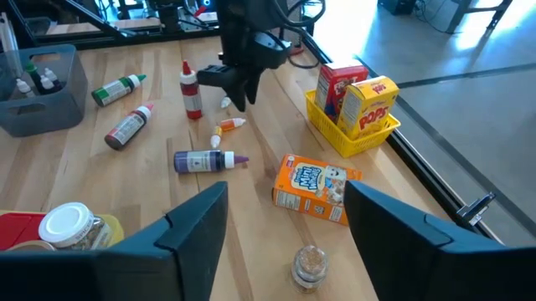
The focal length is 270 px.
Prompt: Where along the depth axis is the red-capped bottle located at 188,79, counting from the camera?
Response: approximately 48.8 cm

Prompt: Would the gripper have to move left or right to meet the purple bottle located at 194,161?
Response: left

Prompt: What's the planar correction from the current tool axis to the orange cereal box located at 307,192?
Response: 4.8 cm right, 13.9 cm down

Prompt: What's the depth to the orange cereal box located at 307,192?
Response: approximately 38.5 cm

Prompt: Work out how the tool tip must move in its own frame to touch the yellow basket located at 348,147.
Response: 12.9 cm right, 10.6 cm down, 33.7 cm forward

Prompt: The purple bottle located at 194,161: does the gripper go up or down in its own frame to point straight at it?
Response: down

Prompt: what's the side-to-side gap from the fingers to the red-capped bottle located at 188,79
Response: 15.0 cm left

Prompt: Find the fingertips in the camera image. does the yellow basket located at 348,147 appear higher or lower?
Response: higher

